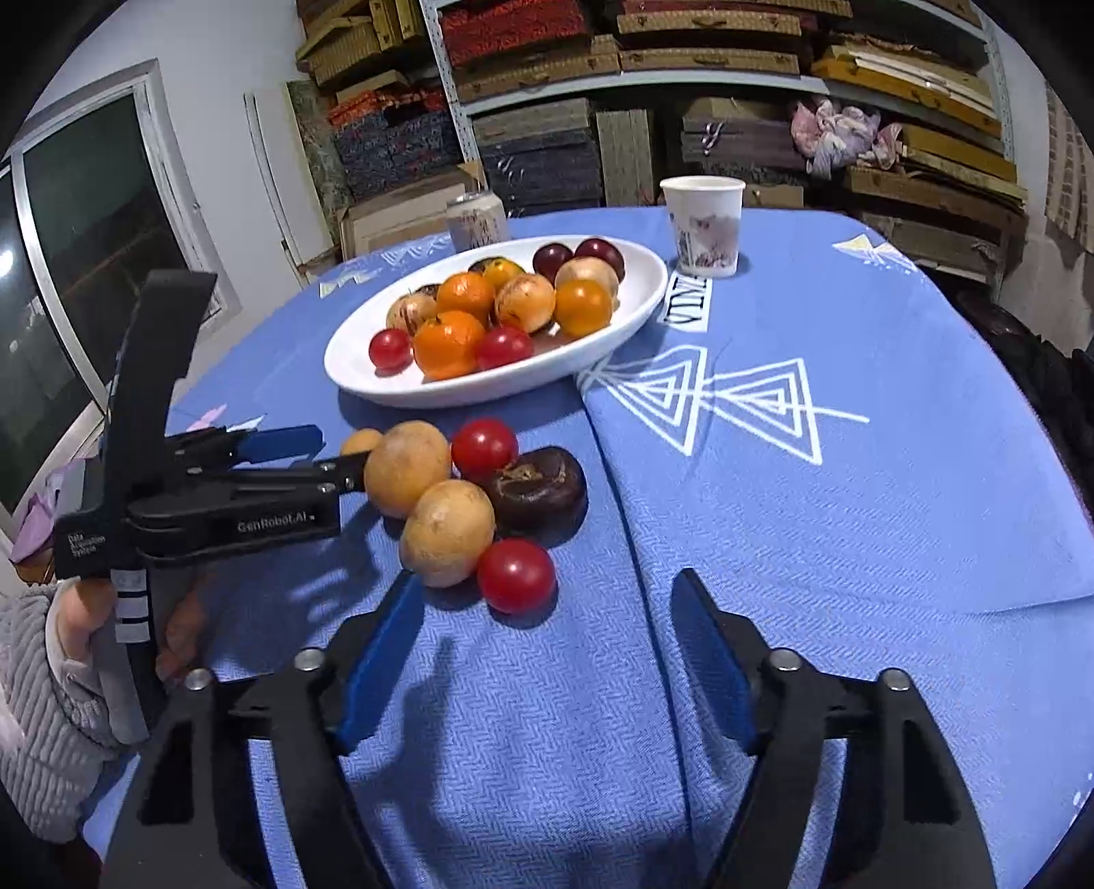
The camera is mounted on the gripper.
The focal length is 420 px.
<question>Estimate the red tomato at [516, 574]'s real width, not how big it looks in the image. In m, please.</question>
<answer>0.028</answer>
<question>Give me the depth of the red tomato at [516, 574]. In m, please.</question>
<answer>0.135</answer>
